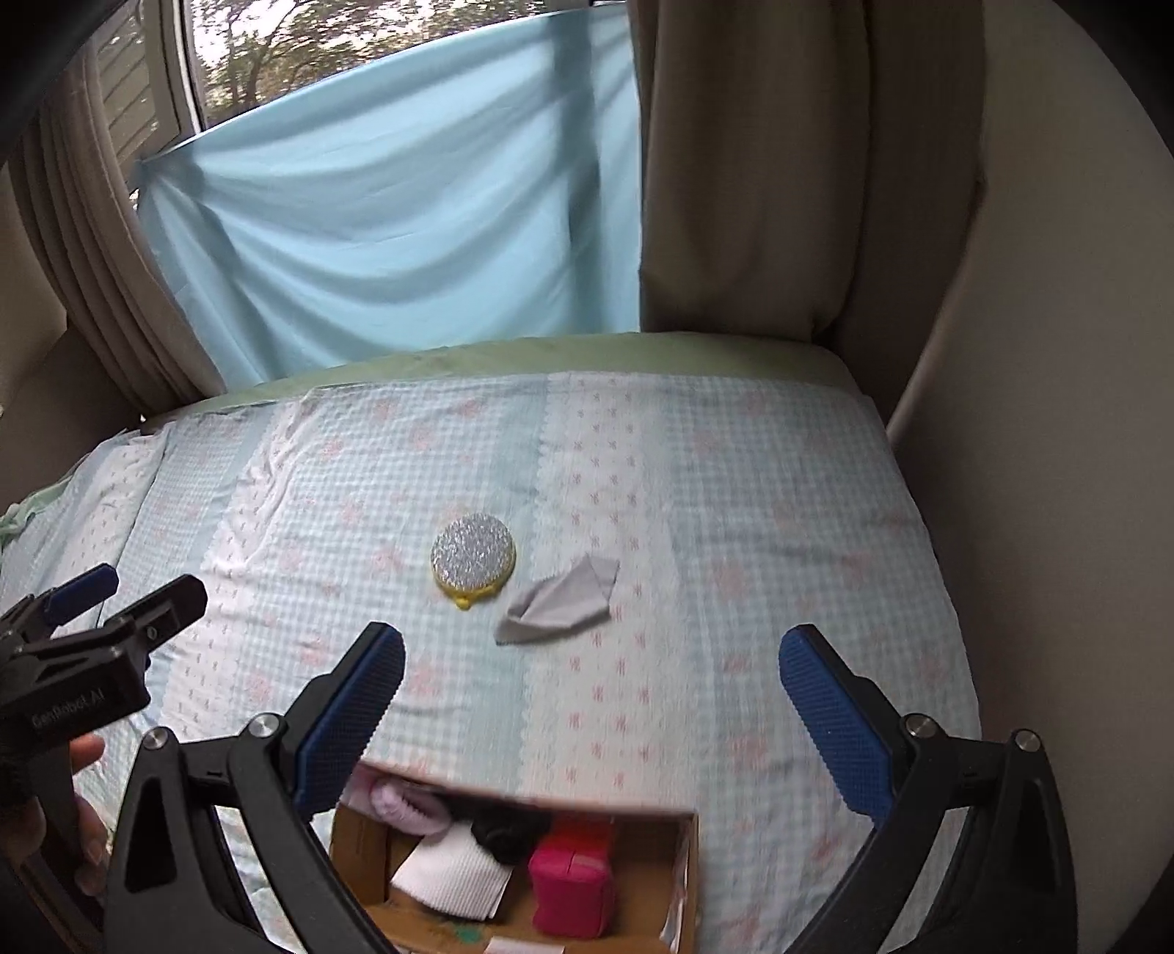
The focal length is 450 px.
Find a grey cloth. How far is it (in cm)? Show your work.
Pixel: (560, 604)
Opposite edges: (496, 642), (616, 574)
Size in pixels = √((616 − 496)² + (642 − 574)²) = 138 px
True size ≈ 15.2 cm
Distance = focal length × true size ÷ size in pixels = 450 × 15.2 ÷ 138 = 49.6 cm
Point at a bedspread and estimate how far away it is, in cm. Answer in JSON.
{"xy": [752, 508], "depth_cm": 53.8}
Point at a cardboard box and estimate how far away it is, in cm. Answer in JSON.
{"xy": [654, 859], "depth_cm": 31.9}
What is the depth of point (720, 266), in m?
0.658
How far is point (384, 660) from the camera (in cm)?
9.9
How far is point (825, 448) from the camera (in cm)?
58.1
